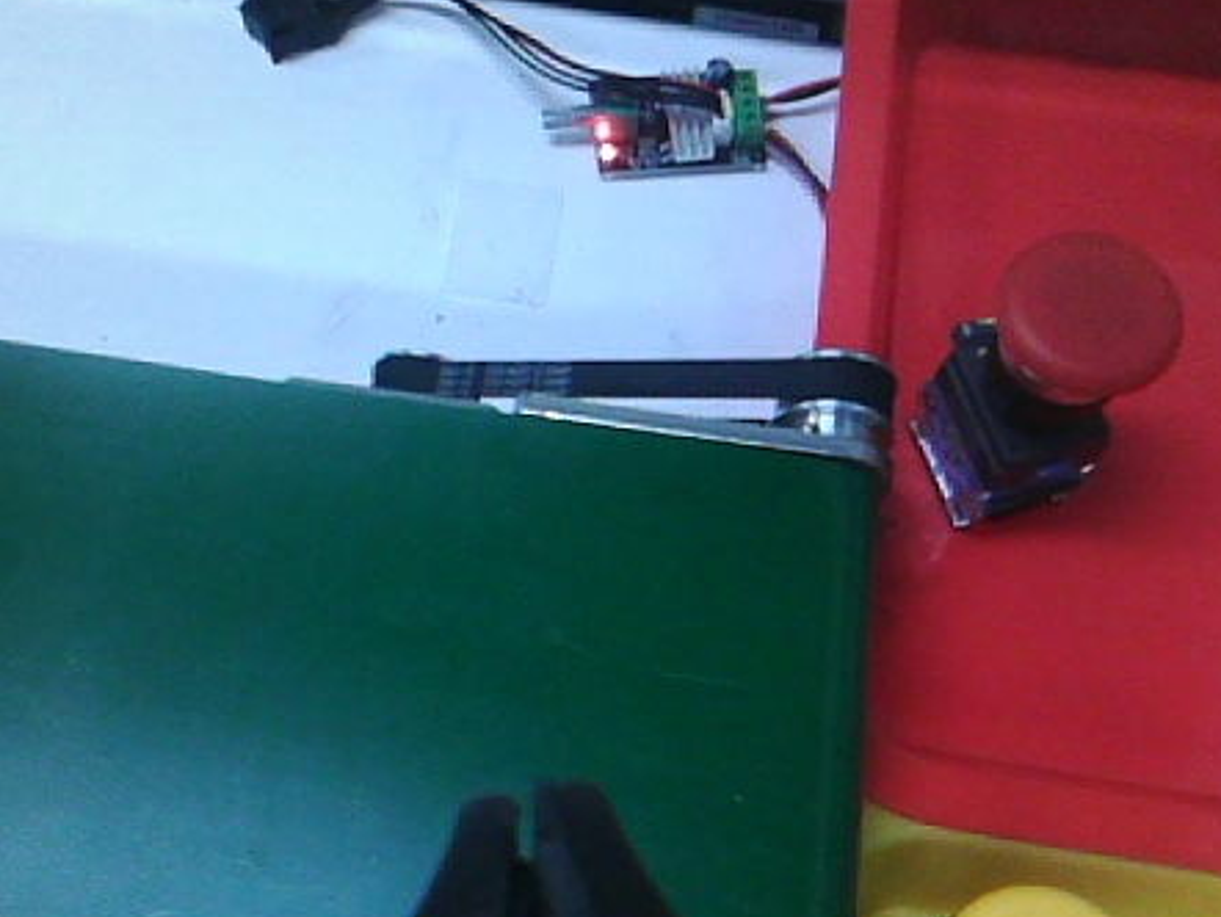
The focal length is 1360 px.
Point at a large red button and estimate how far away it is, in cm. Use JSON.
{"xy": [1089, 313], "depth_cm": 28.1}
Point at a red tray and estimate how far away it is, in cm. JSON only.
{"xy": [1156, 669], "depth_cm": 32.9}
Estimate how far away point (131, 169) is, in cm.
39.9
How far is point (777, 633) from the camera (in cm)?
26.5
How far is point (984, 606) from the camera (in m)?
0.336
